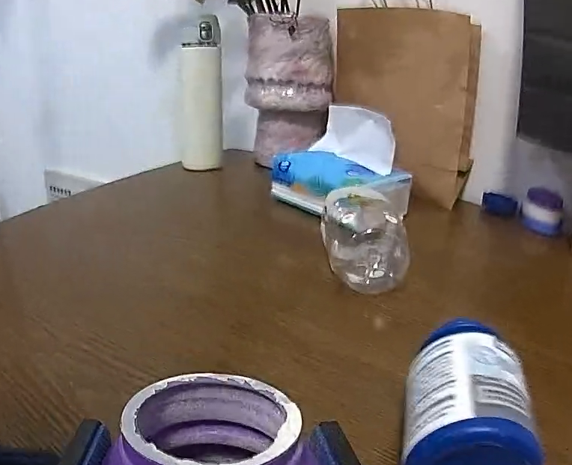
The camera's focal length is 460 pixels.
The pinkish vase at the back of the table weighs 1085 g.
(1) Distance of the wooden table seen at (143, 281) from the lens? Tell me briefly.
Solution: Close to 14.0 in.
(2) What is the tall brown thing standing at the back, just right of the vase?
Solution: A paper bag
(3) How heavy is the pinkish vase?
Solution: The pinkish vase weighs 1085 g.
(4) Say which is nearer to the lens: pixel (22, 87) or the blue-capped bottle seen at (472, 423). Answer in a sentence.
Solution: The blue-capped bottle seen at (472, 423) is nearer the lens.
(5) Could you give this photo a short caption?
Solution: Bottles and household items on a tabletop
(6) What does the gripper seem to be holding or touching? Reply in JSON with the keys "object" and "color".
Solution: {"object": "open-topped round container", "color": "purple with a whitish rim"}
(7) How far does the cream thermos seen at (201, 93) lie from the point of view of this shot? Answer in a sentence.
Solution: I'd estimate 25.1 in.
